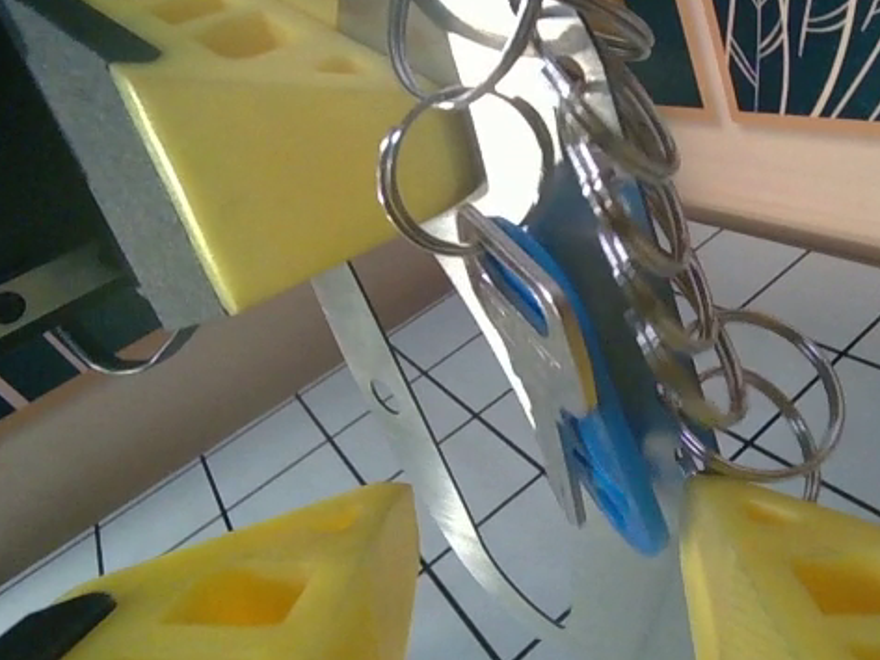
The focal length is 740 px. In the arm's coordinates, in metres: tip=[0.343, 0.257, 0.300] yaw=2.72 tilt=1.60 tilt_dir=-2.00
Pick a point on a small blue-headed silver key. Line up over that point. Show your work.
Small blue-headed silver key: at (590, 426)
Going straight down, the gripper lands: below the picture
Error right in the picture ≈ 0.009 m
Error up in the picture ≈ 0.001 m
Picture right, in the arm's axes = (cos(yaw), sin(yaw)) = (cos(2.72), sin(2.72)) = (-0.912, 0.409)
Picture up, in the arm's axes = (-sin(yaw), cos(yaw)) = (-0.409, -0.912)
Move = error right · picture right + error up · picture up = 0.009 · (-0.912, 0.409) + 0.001 · (-0.409, -0.912) = (-0.009, 0.003) m
New position = tip + move = (0.343, 0.257) + (-0.009, 0.003) = (0.334, 0.260) m
Length of the move = √((-0.009)² + 0.003²) = 0.009 m
Lined up before moving (within 0.02 m)? 0.009 < 0.02, so yes
